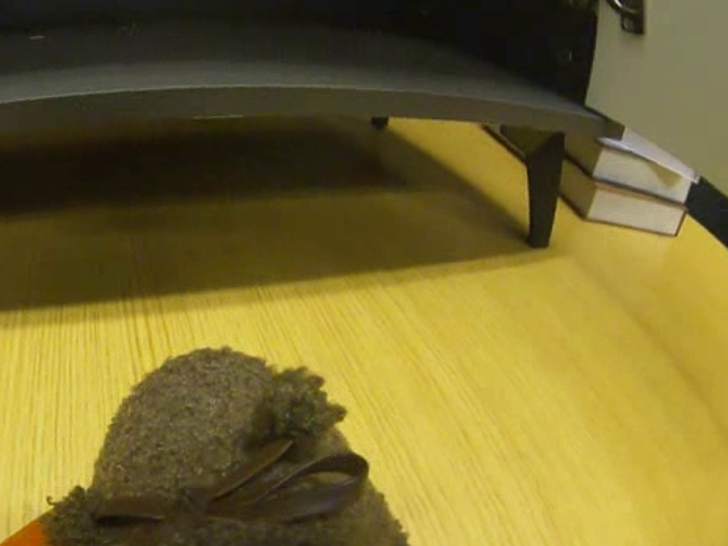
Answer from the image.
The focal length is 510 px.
| far object point (74, 284) vs the shoe cabinet @ (146, 71) | point (74, 284) |
| est. distance the shoe cabinet @ (146, 71) to point (211, 72) | 27 mm |
| point (521, 116) depth from viewpoint | 253 mm |
| direct distance point (74, 284)–point (549, 393) | 261 mm |
| depth to point (33, 363) | 182 mm |
